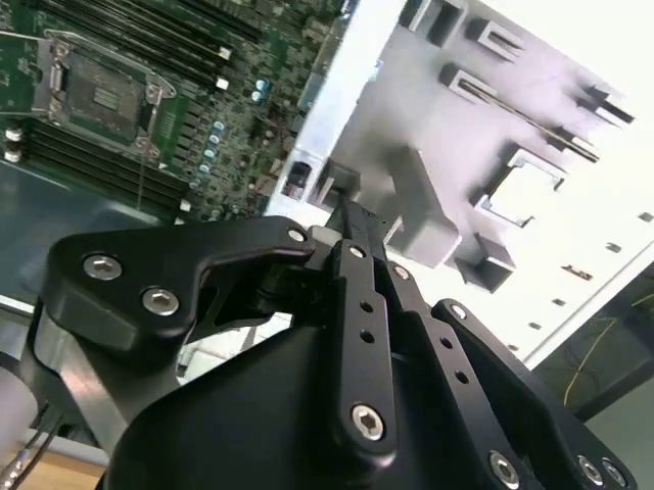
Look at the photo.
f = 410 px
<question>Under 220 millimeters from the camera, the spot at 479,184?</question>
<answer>no</answer>
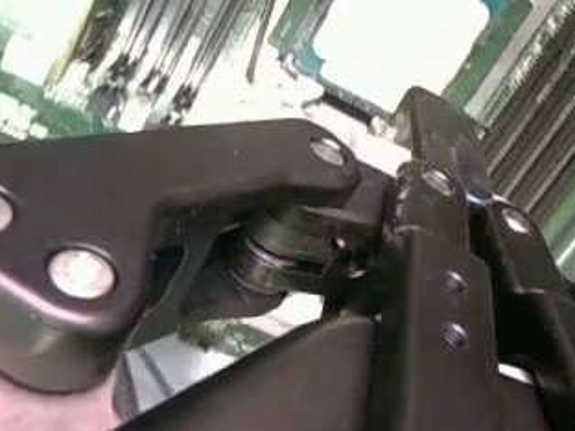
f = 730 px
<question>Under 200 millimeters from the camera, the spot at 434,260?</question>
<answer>yes</answer>
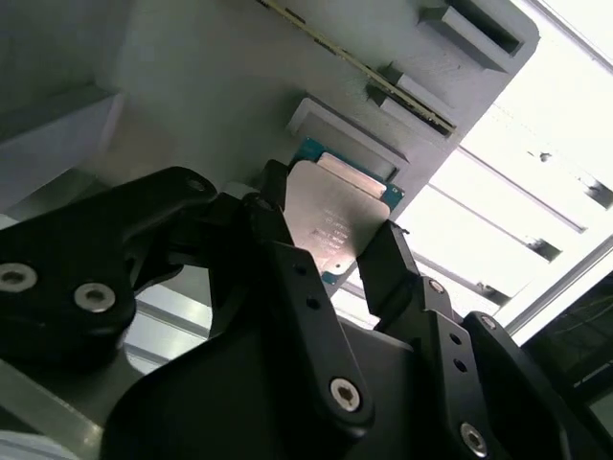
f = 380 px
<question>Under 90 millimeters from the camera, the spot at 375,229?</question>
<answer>no</answer>
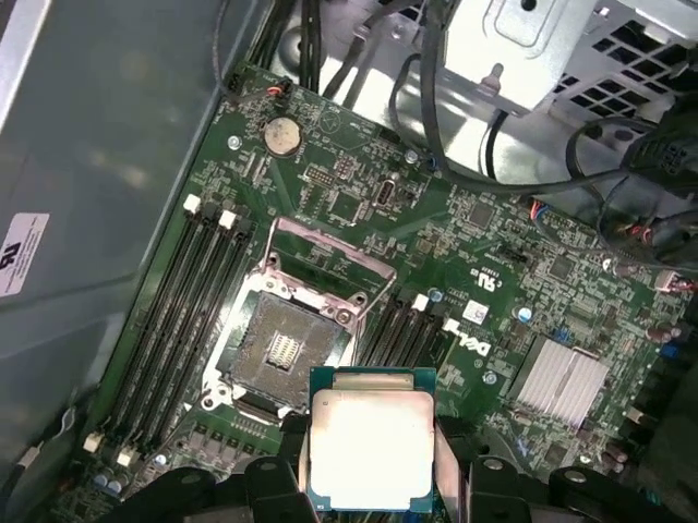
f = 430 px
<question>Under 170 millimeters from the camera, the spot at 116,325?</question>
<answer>no</answer>
